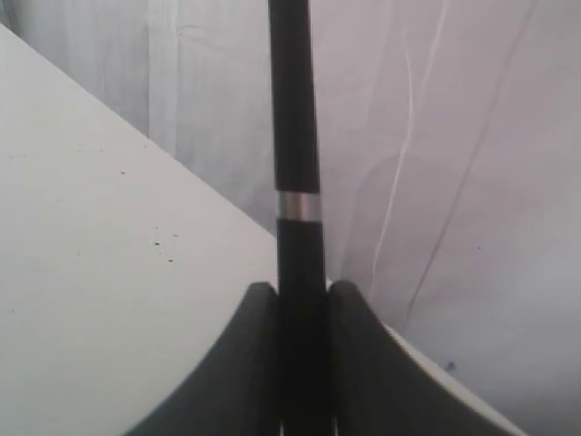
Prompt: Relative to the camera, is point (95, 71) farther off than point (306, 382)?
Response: yes

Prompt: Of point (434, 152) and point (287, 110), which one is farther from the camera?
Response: point (434, 152)

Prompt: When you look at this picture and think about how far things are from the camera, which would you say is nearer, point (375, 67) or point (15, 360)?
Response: point (15, 360)

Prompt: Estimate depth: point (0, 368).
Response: 12.3 inches

